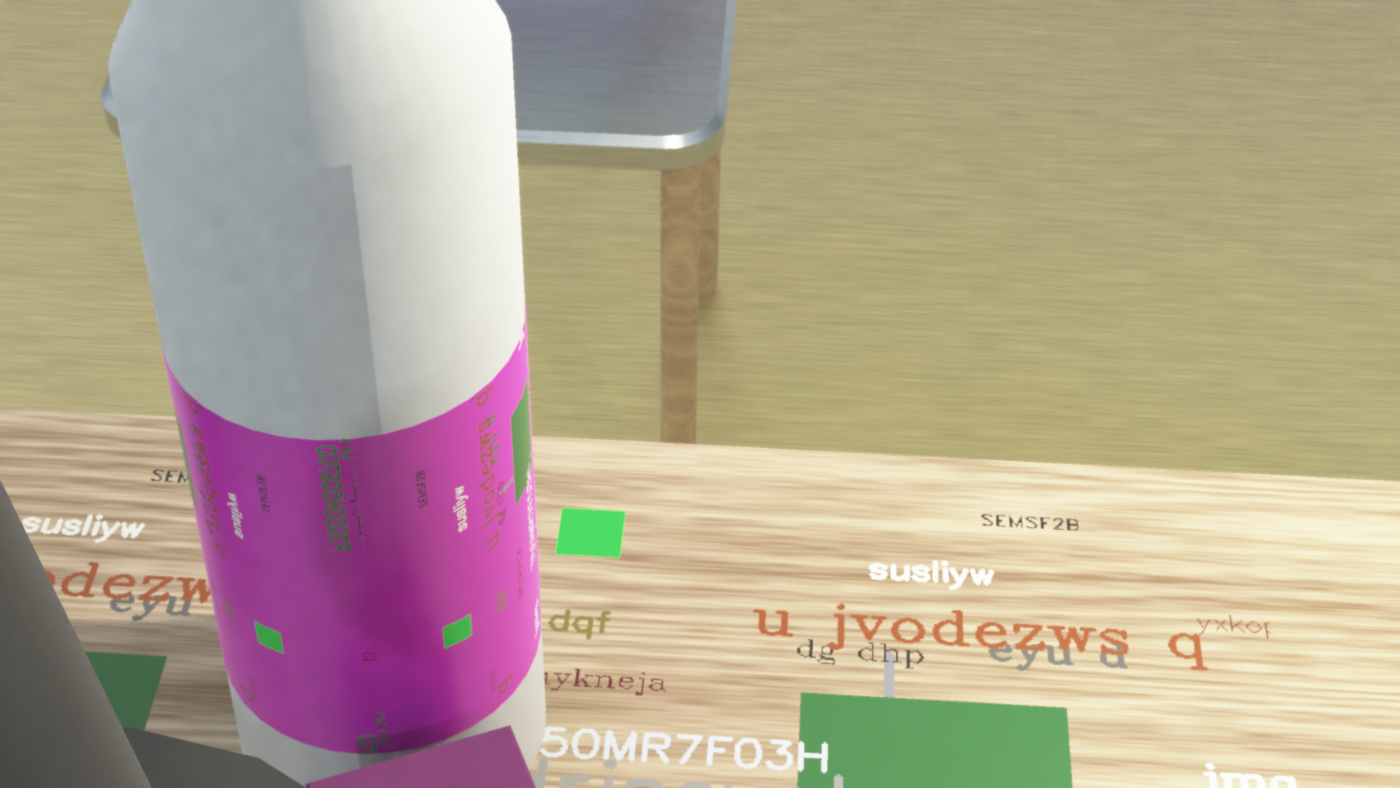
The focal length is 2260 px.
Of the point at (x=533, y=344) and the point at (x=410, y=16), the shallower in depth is the point at (x=410, y=16).
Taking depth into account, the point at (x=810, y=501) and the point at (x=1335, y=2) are 2.0 m apart.
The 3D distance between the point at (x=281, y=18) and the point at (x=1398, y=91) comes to 2.1 m.
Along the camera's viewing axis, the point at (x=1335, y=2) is 2.5 m out.
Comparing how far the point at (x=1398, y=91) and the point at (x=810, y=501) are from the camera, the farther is the point at (x=1398, y=91).
